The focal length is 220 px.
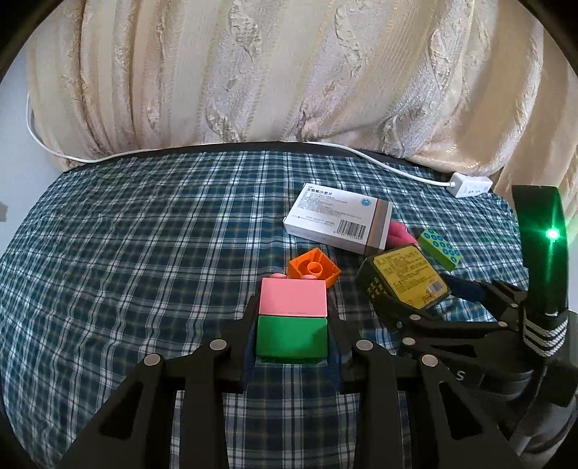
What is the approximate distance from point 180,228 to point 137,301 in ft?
0.320

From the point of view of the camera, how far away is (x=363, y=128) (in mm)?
356

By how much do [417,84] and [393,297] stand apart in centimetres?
32.0

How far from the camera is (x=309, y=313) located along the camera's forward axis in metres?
0.098

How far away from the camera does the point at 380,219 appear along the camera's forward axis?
0.677 feet

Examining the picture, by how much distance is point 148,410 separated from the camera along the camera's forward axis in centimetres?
4.0

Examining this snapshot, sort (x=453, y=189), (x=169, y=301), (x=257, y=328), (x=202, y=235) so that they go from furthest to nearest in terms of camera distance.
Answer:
(x=453, y=189) > (x=202, y=235) > (x=169, y=301) > (x=257, y=328)

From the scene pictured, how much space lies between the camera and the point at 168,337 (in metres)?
0.146

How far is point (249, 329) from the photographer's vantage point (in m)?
0.088

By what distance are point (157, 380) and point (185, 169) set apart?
1.104ft

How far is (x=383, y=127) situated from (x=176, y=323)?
0.420m

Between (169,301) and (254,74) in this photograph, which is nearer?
(169,301)

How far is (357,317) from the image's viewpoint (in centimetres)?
17.5

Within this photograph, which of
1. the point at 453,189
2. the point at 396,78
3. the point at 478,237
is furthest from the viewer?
the point at 453,189

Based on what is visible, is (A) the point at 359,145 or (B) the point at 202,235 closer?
(B) the point at 202,235

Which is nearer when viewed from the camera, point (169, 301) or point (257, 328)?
point (257, 328)

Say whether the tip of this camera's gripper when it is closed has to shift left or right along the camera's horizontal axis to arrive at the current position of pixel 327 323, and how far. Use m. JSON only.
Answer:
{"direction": "right", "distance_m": 0.017}

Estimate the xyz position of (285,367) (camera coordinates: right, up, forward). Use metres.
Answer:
(-0.003, -0.089, 0.142)

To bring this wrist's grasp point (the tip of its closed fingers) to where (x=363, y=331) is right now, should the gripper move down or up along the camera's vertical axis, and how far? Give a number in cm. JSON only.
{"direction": "down", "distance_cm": 3.7}

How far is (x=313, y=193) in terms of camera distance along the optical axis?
0.236 meters

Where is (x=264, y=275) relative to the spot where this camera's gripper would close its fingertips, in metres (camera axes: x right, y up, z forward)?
(-0.022, 0.007, 0.065)

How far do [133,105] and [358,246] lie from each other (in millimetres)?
473

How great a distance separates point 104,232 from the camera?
21.4 cm

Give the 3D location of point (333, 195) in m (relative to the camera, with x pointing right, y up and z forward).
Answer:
(0.046, 0.052, 0.230)

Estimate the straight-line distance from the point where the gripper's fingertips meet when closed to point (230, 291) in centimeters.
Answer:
7.3

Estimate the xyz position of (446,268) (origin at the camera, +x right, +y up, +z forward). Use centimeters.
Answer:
(18.8, -2.9, 21.7)

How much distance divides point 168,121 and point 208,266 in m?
0.330
